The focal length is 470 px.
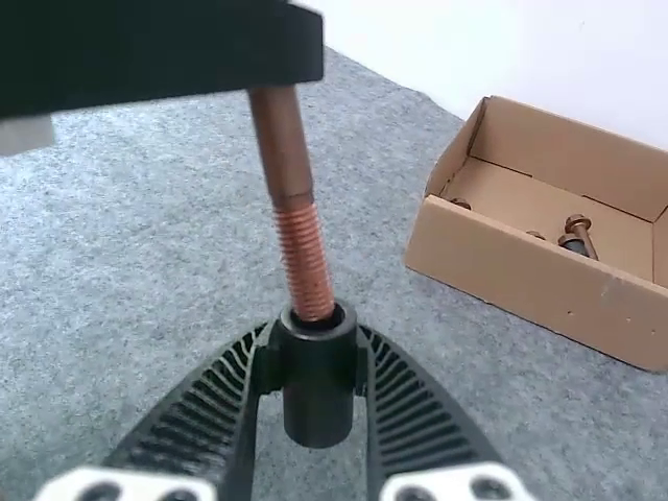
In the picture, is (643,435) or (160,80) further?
(643,435)

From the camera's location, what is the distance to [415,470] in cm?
8.1

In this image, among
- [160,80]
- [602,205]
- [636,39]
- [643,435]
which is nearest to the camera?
[160,80]

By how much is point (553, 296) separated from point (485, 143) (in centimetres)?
20.0

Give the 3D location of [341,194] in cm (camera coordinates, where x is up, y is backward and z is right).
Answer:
(4.9, -41.0, -0.2)

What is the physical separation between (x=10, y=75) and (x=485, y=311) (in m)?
0.326

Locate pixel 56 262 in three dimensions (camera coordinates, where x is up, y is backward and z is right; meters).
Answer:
(-0.008, -0.320, -0.194)

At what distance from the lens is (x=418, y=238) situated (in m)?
0.339

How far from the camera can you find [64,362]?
0.892ft

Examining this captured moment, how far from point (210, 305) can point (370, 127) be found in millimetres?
269

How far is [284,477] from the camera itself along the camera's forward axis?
24.6cm

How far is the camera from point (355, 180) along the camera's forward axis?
0.427 metres

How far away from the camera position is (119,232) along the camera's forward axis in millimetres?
347

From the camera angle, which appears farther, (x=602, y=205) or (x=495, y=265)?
(x=602, y=205)

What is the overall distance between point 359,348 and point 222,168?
32.6 centimetres

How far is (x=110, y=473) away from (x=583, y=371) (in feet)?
1.040

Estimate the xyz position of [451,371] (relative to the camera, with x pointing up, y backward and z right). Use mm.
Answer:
(-77, -303, 69)

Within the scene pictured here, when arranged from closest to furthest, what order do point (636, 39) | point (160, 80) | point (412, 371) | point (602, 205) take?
point (160, 80), point (412, 371), point (636, 39), point (602, 205)

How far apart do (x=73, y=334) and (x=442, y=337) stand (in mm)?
232

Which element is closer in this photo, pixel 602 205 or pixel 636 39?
pixel 636 39

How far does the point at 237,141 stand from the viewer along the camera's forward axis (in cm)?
44.4

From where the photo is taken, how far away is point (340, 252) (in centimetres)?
36.2

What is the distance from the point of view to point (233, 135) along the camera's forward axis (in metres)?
0.450
